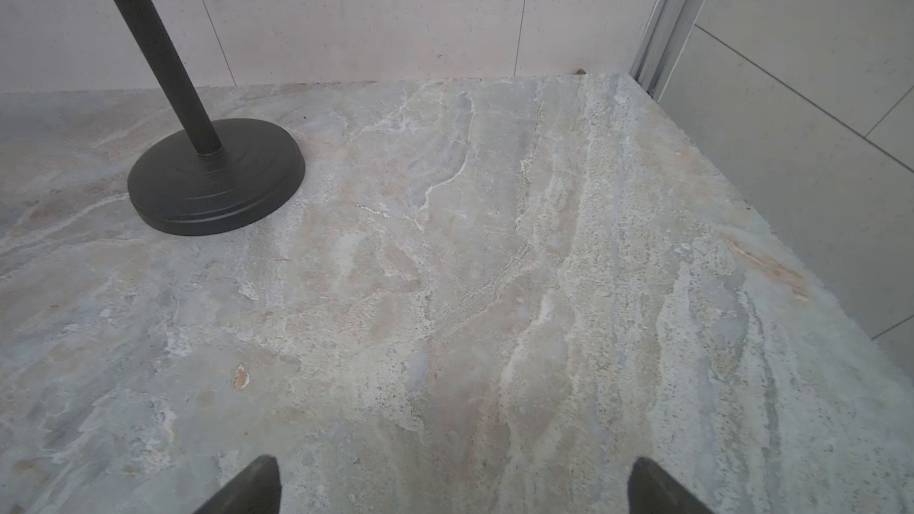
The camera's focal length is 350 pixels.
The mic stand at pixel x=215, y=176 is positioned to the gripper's left.
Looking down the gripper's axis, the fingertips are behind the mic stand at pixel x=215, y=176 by 188 millimeters.
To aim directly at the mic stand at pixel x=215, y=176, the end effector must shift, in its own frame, up.
